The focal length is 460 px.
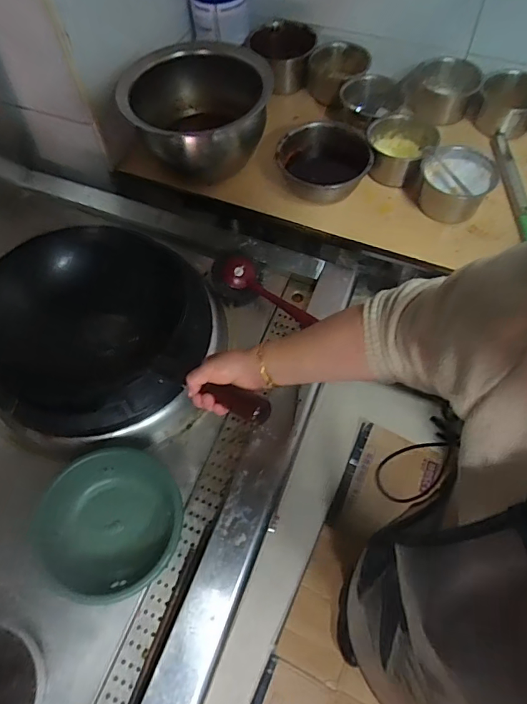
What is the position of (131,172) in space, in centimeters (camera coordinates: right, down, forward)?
(-28.1, -38.1, 97.7)

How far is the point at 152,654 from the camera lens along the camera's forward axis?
60.2 cm

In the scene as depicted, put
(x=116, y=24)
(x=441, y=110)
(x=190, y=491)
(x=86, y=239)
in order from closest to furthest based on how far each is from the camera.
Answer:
(x=190, y=491) → (x=86, y=239) → (x=441, y=110) → (x=116, y=24)

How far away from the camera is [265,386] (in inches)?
23.08

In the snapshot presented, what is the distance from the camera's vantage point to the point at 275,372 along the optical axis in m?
0.563

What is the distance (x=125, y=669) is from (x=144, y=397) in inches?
14.42

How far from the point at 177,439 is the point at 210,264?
349 mm

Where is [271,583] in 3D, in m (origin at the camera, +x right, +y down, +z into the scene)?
(0.022, 0.655, 1.303)

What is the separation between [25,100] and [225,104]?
0.397 m

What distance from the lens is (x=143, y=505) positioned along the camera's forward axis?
2.349 ft

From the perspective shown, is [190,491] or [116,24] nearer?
[190,491]

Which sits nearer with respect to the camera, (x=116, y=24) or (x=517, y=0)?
(x=517, y=0)

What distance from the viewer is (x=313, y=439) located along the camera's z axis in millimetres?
1450

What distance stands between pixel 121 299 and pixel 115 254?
0.086 m

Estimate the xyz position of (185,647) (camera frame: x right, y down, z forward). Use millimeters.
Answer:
(-102, 387, 601)

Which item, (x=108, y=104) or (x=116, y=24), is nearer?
(x=108, y=104)

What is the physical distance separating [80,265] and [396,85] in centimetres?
73.6

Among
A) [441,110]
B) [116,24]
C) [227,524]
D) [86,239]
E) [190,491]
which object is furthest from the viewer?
[116,24]

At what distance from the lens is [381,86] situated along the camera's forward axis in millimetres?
963

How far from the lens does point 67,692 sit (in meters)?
0.606

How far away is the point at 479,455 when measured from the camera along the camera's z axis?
271 millimetres

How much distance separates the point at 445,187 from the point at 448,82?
1.065 feet

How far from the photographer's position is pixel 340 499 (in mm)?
1412
